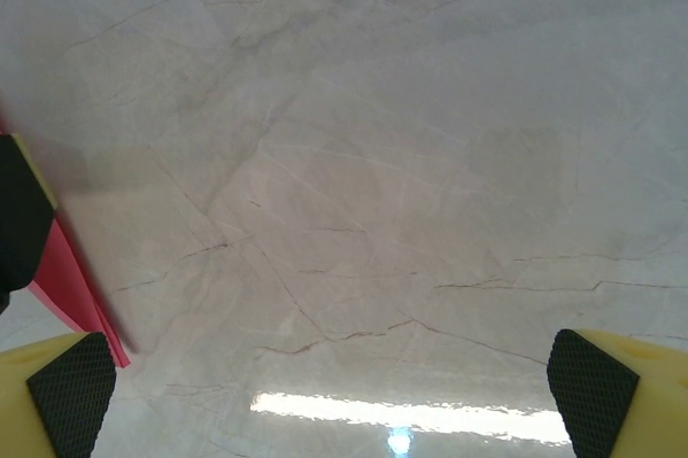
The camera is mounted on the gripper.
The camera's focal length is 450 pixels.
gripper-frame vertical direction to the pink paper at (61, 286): Down
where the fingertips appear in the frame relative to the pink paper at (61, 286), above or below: Below
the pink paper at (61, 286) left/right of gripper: Left
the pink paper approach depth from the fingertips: 10 cm
